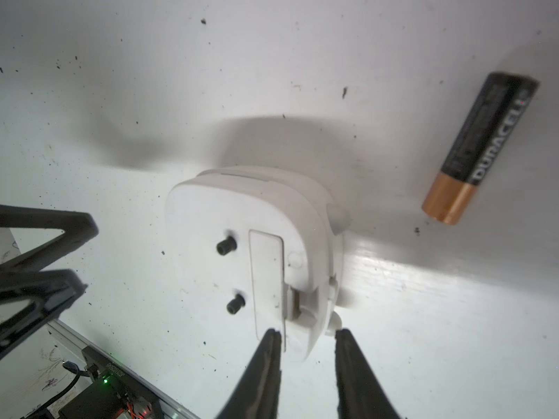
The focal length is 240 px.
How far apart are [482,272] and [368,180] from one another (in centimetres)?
6.1

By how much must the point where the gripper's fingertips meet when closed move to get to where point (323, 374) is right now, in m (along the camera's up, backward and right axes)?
(-0.059, -0.069, 0.021)

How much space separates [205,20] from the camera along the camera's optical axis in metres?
0.124

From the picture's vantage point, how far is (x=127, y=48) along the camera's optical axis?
161mm

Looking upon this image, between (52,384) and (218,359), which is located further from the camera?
(52,384)

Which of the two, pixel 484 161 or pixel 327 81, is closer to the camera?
pixel 484 161

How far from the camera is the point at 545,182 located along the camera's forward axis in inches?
2.92

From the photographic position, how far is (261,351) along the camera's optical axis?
8.2cm

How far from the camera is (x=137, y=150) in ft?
0.628

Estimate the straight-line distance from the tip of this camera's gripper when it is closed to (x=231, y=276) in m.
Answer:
0.045

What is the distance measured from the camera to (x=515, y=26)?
0.067m

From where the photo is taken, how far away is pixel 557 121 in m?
0.068

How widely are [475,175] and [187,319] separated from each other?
254 millimetres

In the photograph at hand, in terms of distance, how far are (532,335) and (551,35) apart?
106mm

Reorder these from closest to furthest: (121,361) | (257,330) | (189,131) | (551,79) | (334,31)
(551,79) → (334,31) → (257,330) → (189,131) → (121,361)

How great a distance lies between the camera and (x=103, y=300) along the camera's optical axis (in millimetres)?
348

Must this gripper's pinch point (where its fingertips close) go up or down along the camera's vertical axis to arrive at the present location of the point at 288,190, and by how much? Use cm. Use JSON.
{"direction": "up", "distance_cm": 5.8}

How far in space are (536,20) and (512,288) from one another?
0.297ft

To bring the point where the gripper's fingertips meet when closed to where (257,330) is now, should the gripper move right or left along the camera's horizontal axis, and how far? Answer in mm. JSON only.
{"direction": "left", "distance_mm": 21}

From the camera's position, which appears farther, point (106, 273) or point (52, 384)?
point (52, 384)

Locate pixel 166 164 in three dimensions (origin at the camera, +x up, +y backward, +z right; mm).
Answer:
(30, -177, -80)

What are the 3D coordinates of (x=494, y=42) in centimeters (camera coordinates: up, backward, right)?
(5.2, -7.1, 7.2)

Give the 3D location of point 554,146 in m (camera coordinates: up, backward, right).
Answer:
(0.020, -0.070, 0.094)

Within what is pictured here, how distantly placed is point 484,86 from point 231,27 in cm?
11.1

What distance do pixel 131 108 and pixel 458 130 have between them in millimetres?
201

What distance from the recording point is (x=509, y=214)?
83 millimetres

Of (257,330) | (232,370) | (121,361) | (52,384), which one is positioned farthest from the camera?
(52,384)
